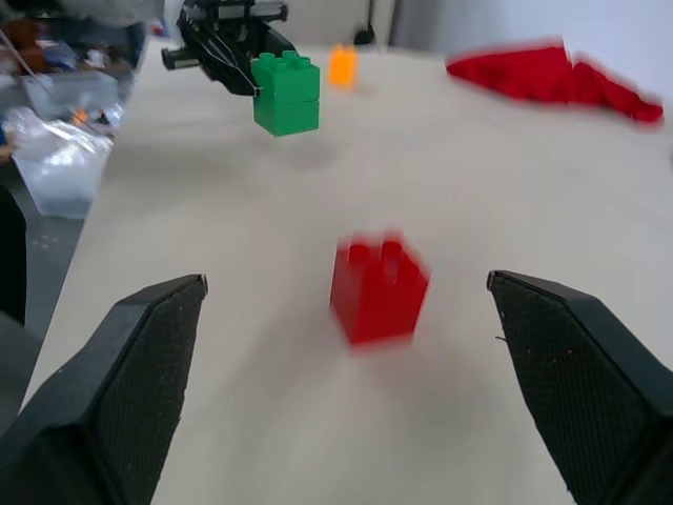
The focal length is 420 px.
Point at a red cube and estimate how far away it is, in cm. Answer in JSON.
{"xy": [380, 281], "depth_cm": 17.1}
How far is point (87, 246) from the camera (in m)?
0.233
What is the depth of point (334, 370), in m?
0.178
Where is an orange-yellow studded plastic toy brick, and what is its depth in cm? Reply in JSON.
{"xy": [344, 57], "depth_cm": 54.2}
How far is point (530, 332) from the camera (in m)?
0.084
